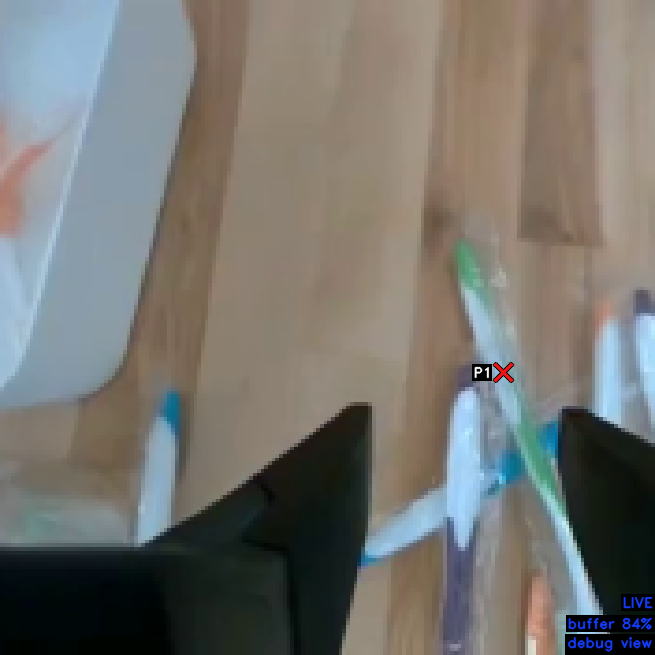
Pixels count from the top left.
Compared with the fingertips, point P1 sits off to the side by 3 centimeters to the right.
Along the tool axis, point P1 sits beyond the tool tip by 13 centimeters.
